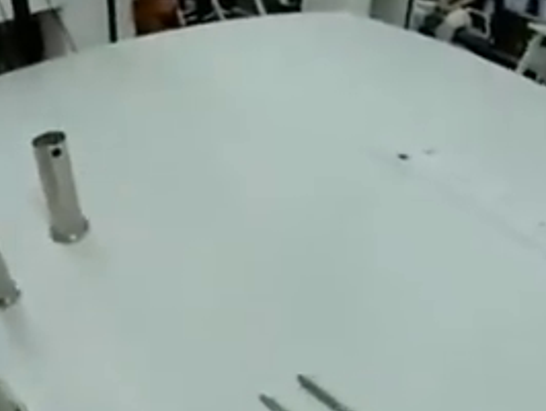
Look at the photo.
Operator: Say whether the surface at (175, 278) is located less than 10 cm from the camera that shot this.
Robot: no
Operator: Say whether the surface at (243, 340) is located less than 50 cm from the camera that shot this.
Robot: yes
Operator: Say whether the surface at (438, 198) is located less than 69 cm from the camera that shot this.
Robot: yes
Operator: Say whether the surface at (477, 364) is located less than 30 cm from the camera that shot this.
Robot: yes
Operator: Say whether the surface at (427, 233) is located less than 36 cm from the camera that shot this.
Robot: yes
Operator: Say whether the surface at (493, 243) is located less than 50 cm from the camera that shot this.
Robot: yes
